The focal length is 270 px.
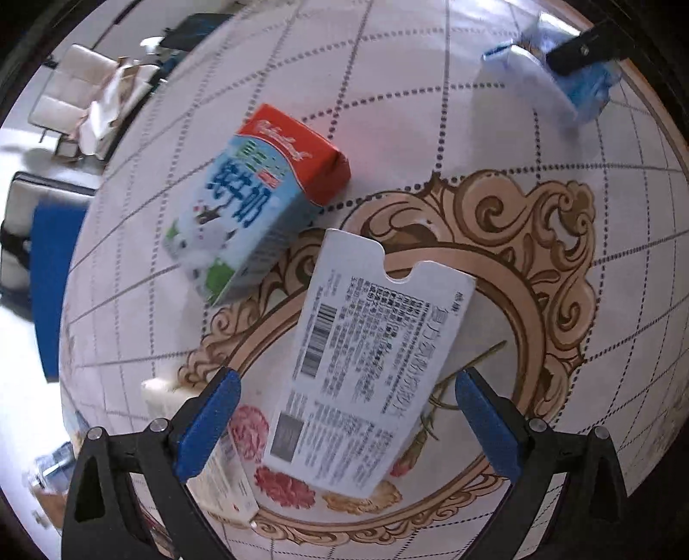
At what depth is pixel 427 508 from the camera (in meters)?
0.175

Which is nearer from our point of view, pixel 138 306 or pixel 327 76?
pixel 327 76

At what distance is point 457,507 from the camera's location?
0.551 feet

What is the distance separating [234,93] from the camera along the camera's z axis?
0.214 meters

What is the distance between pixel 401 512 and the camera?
0.179 m

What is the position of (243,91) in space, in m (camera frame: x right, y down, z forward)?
(-0.114, -0.213, 0.211)

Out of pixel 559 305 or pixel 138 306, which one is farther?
pixel 138 306

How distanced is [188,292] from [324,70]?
25.4cm

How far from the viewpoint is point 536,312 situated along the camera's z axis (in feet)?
0.509

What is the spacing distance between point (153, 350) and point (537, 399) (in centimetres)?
40.6

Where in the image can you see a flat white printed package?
(370, 371)

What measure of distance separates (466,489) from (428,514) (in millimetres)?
47

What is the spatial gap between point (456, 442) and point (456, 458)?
17 mm

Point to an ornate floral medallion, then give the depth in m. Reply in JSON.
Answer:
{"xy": [538, 267], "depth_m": 0.153}

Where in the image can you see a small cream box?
(215, 465)

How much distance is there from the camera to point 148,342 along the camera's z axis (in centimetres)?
26.4

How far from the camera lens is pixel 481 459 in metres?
0.161

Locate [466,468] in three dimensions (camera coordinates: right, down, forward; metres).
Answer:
(0.094, 0.143, 0.165)

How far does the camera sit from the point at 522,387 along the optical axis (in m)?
0.158

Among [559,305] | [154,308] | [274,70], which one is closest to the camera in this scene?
[559,305]
